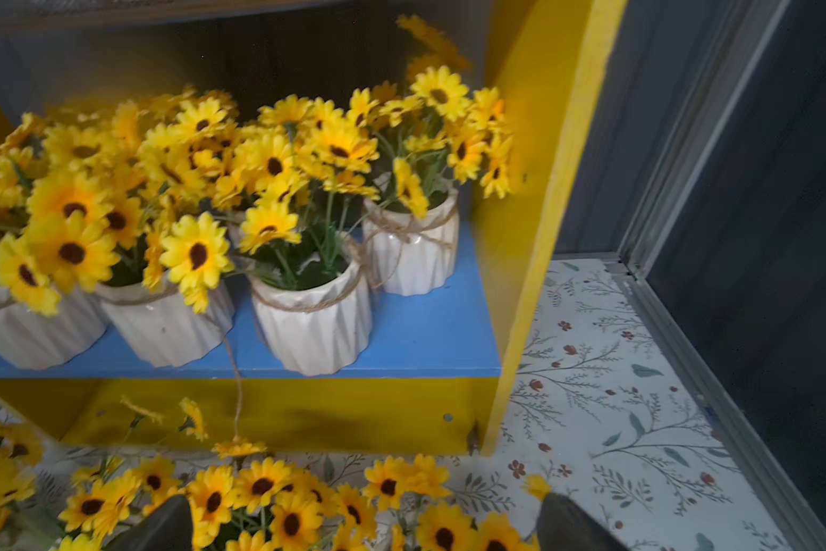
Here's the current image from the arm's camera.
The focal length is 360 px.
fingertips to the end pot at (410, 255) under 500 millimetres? Yep
